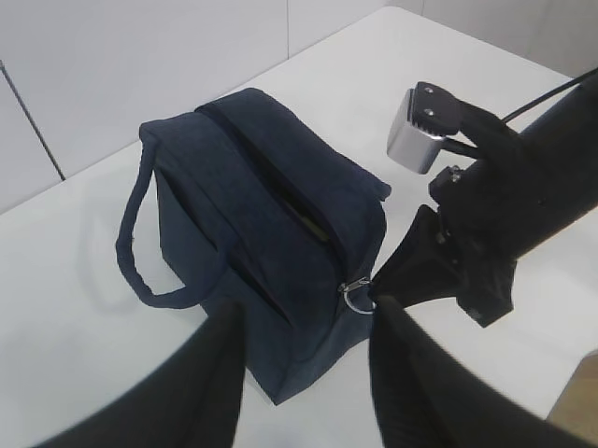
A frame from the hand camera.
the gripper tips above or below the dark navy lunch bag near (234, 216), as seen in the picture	Below.
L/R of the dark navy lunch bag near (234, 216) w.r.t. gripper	Left.
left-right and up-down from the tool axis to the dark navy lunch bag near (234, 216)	Left by 1.8 inches; down by 1.4 inches.
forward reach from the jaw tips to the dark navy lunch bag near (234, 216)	7.0 inches.
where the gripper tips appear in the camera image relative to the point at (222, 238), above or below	Below.
